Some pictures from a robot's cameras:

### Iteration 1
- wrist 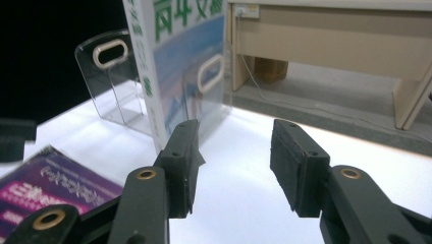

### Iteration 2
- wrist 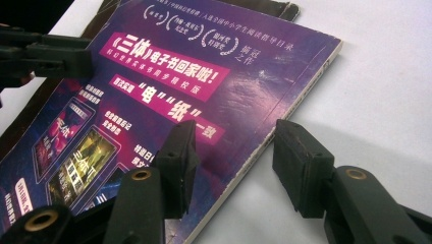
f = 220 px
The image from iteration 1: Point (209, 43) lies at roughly 31.5 cm from the camera.
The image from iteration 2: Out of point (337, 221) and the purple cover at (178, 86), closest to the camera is point (337, 221).
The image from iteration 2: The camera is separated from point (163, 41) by 15.6 cm.
